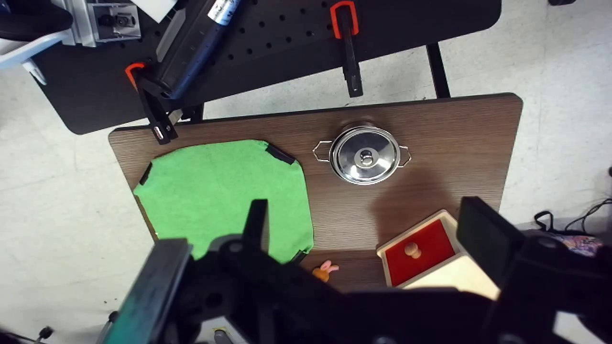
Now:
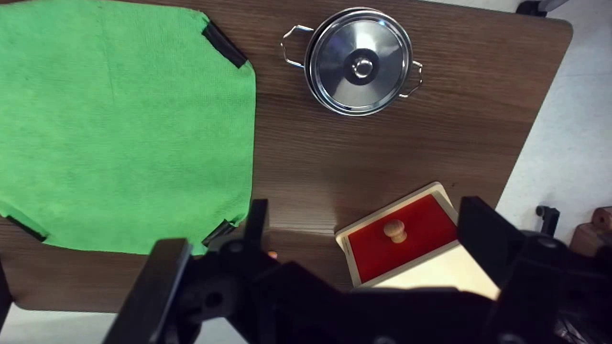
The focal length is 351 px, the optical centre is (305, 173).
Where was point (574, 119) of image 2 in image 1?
out of view
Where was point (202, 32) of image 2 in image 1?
[265, 150]
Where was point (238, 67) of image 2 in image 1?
[290, 164]
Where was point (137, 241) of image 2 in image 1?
hidden
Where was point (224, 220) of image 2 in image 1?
[299, 250]
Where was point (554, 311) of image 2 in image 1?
on the gripper
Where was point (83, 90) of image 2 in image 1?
[204, 190]
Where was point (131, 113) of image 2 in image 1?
[233, 198]
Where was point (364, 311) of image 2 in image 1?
on the gripper
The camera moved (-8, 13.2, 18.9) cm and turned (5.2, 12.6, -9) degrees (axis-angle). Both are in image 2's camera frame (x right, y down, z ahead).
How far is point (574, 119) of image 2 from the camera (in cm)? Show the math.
Same point in image 1: out of view, so can't triangulate
Depth ≈ 108.6 cm
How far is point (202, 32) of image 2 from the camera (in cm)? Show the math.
Same point in image 1: (265, 150)
Lens distortion: small
Corrected for the turn = (265, 150) rotated by (-5.2, -12.6, 9) degrees = (186, 169)
Shift in y = 169 - 32 = 137 px
Pixels from centre = 169 - 173 = -4 px
Depth = (focal length · move down - pixels from centre · move ahead) / shift = (351 · 13.2 - (-4) · 18.9) / 137 = (4633.2 - (-75.6)) / 137 = 4708.8 / 137 = 34.4 cm
